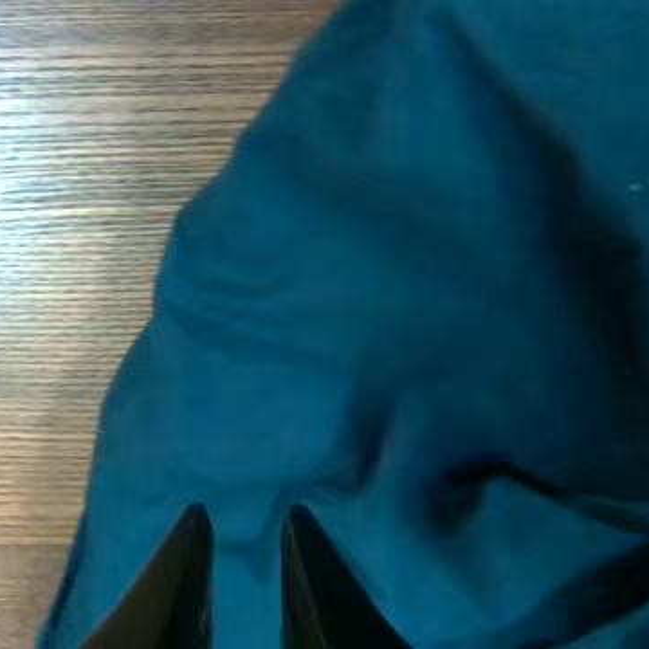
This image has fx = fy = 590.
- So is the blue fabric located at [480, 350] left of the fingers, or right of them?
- right
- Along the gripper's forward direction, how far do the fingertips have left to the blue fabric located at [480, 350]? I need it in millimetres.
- around 86 millimetres
